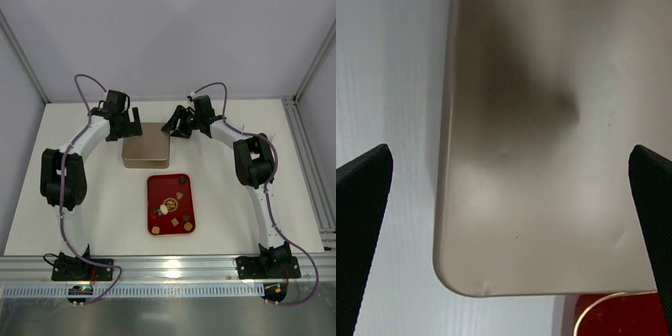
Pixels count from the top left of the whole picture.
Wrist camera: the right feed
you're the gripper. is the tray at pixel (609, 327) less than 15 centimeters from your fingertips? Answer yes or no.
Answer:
no
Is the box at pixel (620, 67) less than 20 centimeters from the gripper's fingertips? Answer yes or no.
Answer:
yes
